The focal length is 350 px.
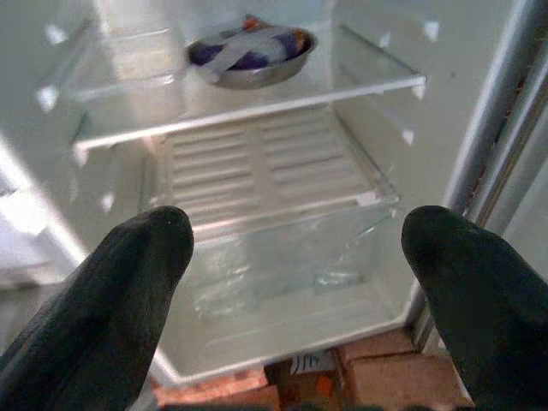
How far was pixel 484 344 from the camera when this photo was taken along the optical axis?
0.229 ft

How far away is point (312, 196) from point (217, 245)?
144 mm

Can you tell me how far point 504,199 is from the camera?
1.092 ft

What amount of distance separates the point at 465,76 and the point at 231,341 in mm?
499

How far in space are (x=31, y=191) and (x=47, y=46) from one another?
0.147m

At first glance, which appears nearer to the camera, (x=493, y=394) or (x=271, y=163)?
(x=493, y=394)

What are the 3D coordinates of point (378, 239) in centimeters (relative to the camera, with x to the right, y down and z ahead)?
(15.7, 5.6, 55.2)

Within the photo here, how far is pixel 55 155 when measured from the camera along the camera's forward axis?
0.289 meters

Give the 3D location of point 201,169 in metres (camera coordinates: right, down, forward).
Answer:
(-0.116, -0.053, 0.529)

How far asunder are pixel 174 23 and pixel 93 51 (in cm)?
12.8

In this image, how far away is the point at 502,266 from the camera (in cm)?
6.7

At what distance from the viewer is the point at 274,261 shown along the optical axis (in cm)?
53.6

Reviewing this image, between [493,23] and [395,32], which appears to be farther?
[395,32]

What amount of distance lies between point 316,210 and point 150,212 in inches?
15.12

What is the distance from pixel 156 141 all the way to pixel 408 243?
56.4cm

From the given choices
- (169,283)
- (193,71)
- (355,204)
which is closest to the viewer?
(169,283)

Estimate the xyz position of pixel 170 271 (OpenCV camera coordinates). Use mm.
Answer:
(-28, 17, 90)

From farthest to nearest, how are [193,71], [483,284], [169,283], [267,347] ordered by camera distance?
[267,347]
[193,71]
[169,283]
[483,284]

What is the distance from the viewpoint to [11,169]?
238 mm

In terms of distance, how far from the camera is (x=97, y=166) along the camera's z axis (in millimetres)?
367

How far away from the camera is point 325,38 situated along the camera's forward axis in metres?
0.551

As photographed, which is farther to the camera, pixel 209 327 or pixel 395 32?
pixel 209 327

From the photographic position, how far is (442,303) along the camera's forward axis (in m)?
0.086
